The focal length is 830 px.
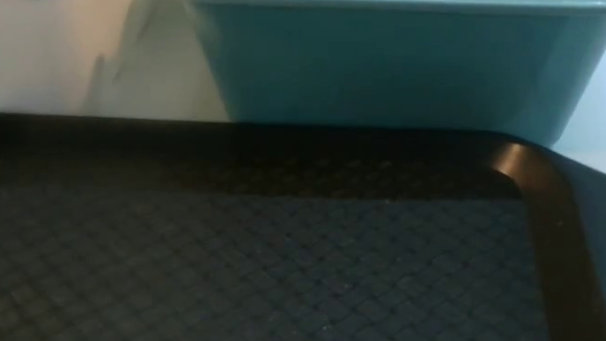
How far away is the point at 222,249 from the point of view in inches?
13.86

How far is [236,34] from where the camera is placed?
0.378 meters

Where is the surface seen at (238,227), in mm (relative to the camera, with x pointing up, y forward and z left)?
(-24, 363, 27)

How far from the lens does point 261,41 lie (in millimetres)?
379

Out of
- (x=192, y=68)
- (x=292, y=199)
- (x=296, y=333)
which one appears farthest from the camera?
(x=192, y=68)

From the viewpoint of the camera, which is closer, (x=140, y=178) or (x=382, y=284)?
(x=382, y=284)

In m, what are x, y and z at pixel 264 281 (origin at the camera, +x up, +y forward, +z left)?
(-0.044, 0.334, 0.015)

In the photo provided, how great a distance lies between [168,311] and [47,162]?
0.397 ft

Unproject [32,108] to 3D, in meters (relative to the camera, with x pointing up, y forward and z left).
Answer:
(0.029, 0.429, 0.129)

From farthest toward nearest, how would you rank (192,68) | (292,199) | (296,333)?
(192,68), (292,199), (296,333)

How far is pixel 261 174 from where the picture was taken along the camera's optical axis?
0.393m

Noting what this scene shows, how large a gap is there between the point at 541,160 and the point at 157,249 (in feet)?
0.566

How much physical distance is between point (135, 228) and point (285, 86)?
3.79 inches

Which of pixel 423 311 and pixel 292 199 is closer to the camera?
pixel 423 311

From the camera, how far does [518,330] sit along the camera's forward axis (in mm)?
304

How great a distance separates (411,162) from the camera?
394mm

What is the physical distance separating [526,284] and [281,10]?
0.504 ft

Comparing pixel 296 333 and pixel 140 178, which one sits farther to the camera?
pixel 140 178

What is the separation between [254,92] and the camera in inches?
16.01

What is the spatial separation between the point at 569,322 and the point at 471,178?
0.339 feet

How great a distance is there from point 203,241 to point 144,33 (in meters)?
0.197

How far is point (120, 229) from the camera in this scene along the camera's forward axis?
0.365 m

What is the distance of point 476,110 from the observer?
40.0 cm
